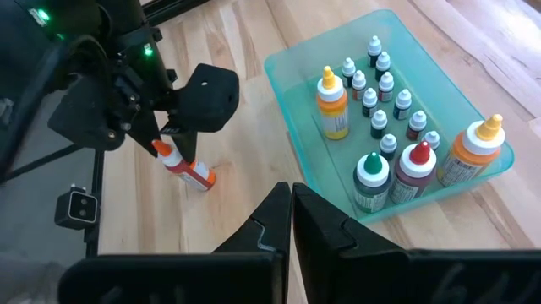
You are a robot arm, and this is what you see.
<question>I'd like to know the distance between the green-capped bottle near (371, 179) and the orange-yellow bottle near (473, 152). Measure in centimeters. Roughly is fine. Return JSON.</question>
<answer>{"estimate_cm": 9}</answer>
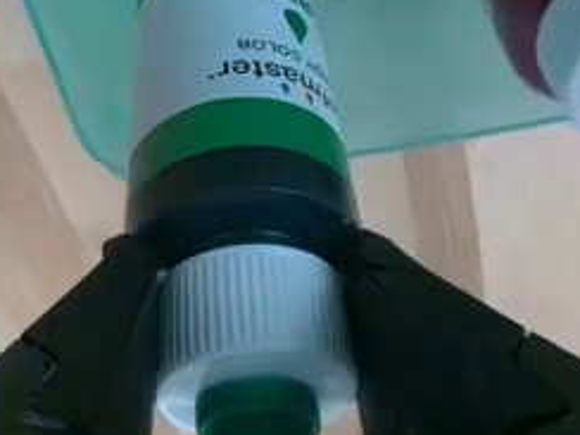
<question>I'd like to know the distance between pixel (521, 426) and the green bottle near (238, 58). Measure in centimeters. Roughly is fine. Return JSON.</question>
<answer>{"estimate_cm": 7}</answer>
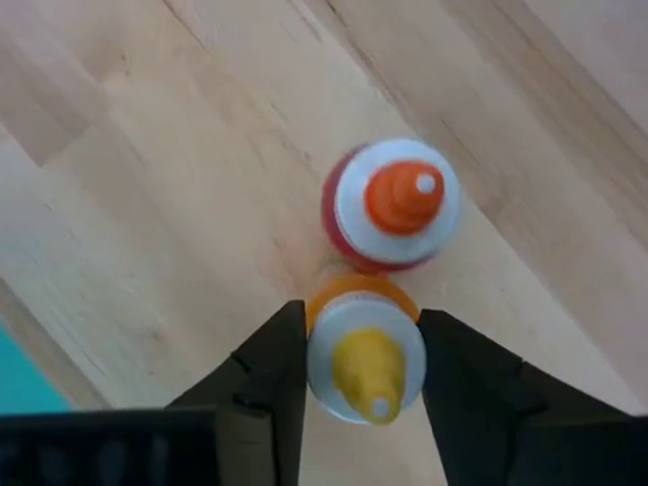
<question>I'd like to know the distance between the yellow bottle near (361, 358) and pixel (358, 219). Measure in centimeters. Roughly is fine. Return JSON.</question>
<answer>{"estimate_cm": 3}</answer>
